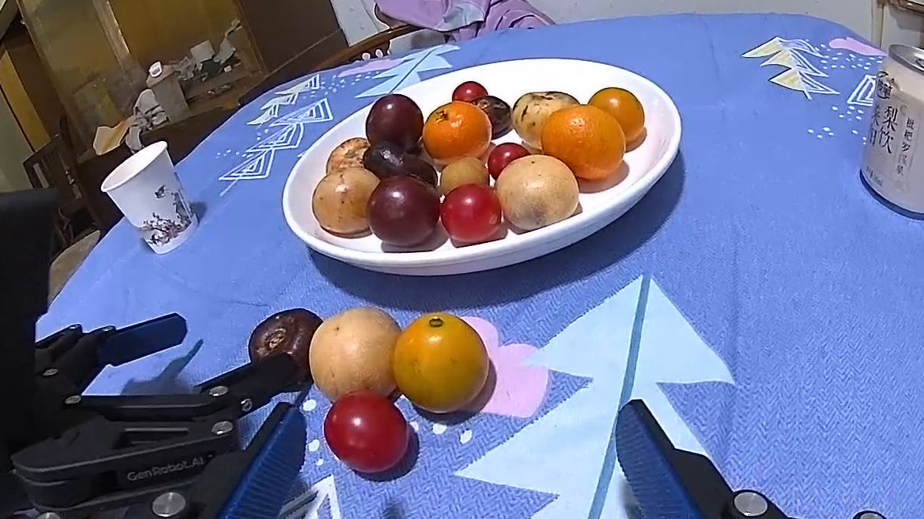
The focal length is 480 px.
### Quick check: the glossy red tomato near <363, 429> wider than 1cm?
Yep

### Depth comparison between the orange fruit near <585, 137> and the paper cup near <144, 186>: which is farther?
Between the orange fruit near <585, 137> and the paper cup near <144, 186>, the object deeper in the scene is the paper cup.

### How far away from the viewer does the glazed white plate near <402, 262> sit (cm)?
Looking through the camera, the glazed white plate near <402, 262> is about 20.8cm away.

